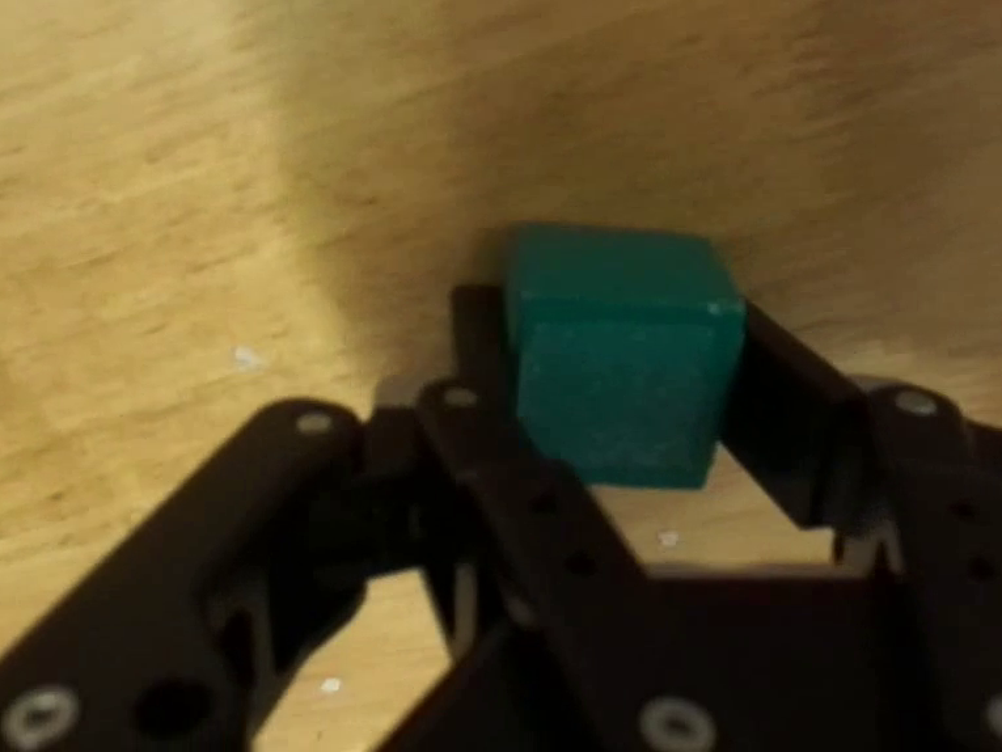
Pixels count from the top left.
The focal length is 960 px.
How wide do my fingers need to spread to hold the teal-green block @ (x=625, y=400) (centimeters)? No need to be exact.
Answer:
~3 centimeters
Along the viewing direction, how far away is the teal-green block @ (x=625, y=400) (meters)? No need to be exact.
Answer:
~0.14 meters
